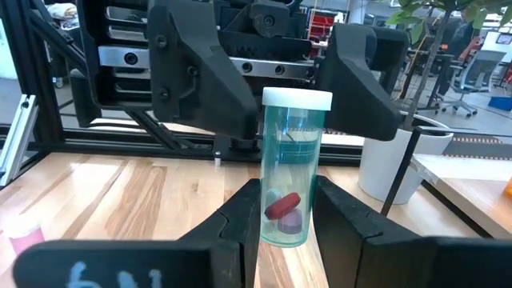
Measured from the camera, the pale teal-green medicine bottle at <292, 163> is 10.2 centimeters away.
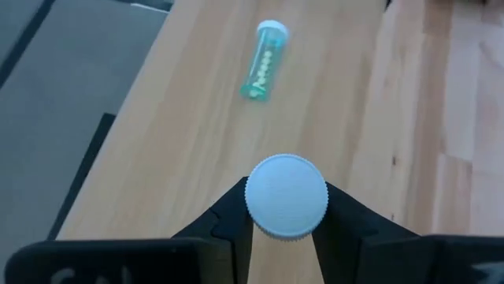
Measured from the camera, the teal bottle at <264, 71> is 21.5 centimeters away.
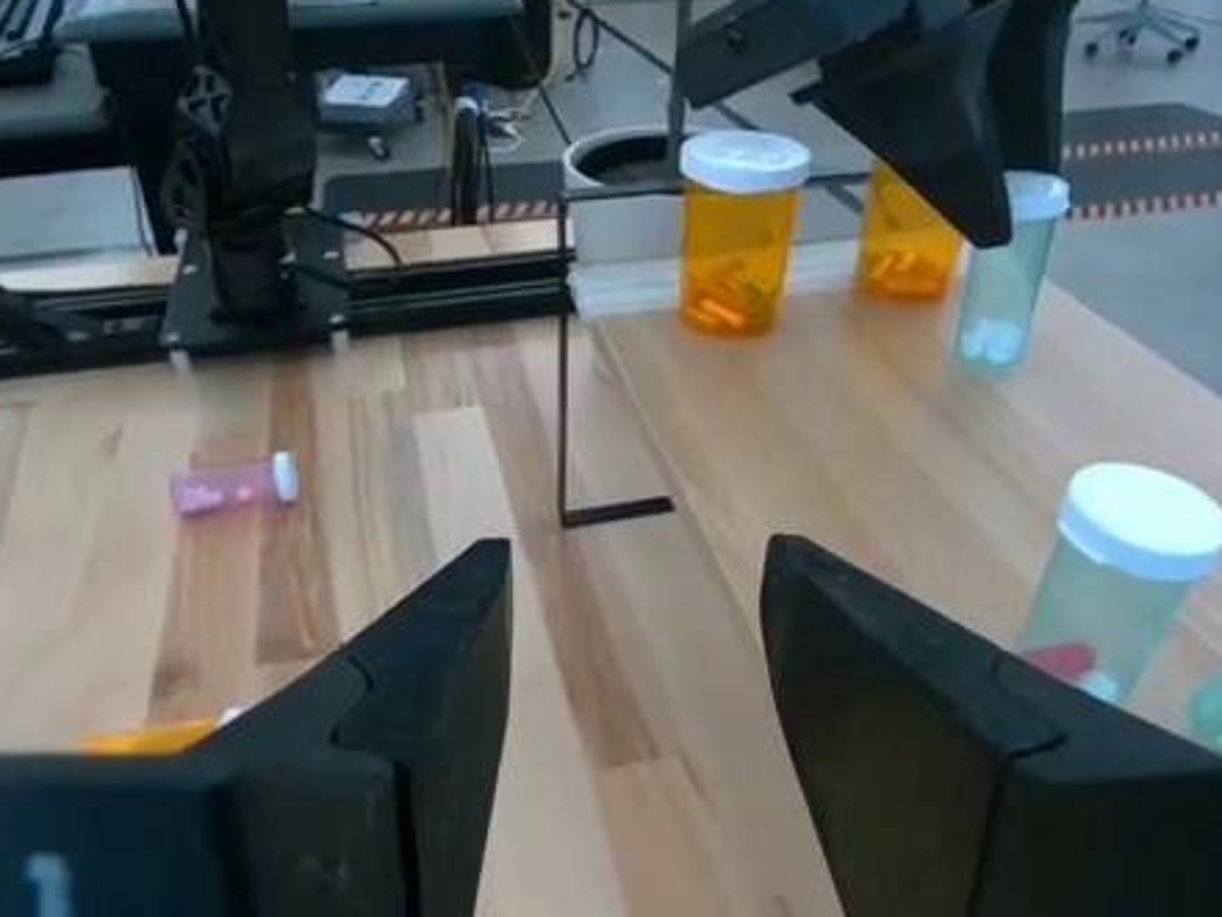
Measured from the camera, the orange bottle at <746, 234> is 31.8 centimeters away.
